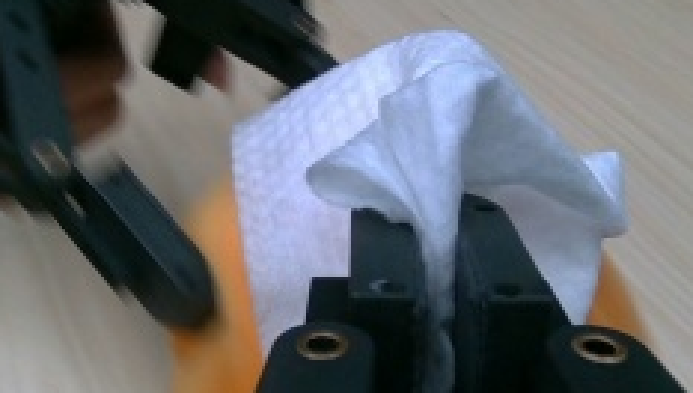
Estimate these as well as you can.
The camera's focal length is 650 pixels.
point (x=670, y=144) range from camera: 33 centimetres
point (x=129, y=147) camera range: 32 centimetres
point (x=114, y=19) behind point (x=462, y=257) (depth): 12 centimetres
